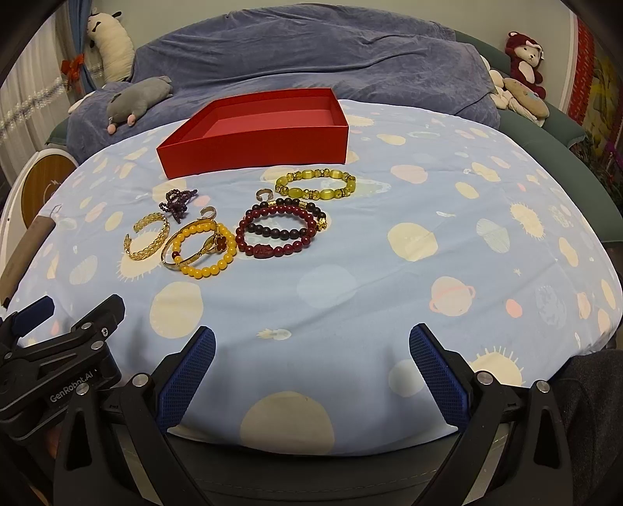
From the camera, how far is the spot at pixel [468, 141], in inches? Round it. Approximately 14in.
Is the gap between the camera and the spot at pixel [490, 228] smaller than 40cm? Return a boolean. true
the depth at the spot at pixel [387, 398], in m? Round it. The camera is 0.12m from the spot at pixel [387, 398].
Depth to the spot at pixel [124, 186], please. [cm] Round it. The depth is 28cm.
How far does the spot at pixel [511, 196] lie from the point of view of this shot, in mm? About 247mm from the camera.
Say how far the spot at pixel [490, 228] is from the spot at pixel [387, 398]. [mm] roughly 206mm
